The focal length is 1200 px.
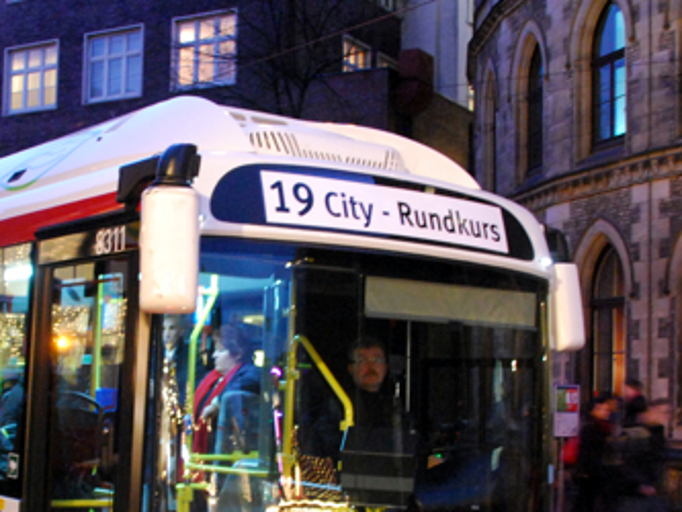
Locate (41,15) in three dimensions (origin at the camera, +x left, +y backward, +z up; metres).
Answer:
(8.74, -35.06, 7.03)

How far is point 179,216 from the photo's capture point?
439 centimetres

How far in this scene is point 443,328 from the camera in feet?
17.7

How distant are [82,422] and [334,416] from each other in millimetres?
1125

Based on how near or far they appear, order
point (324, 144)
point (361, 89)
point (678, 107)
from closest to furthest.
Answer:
point (324, 144) → point (678, 107) → point (361, 89)

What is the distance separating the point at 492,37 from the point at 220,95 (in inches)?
321

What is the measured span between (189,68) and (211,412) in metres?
29.0

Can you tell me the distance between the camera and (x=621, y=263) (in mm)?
20749

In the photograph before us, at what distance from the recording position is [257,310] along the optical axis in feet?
16.1

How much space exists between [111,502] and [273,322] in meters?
1.00

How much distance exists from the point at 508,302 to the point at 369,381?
3.35 feet

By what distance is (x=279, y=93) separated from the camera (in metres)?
30.5

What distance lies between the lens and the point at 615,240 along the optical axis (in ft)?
68.3

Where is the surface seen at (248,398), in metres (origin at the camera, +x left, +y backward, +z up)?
(0.37, -4.81, -0.57)

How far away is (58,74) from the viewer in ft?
113

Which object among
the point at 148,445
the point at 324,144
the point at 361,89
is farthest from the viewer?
the point at 361,89

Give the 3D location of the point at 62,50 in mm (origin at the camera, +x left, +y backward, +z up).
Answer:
(8021, -34548, 5933)

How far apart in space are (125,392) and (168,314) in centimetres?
37

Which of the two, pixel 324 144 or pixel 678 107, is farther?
pixel 678 107

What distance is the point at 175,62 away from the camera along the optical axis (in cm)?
3324

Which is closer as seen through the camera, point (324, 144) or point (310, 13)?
point (324, 144)

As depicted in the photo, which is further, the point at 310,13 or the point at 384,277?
the point at 310,13

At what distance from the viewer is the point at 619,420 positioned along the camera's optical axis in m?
15.3
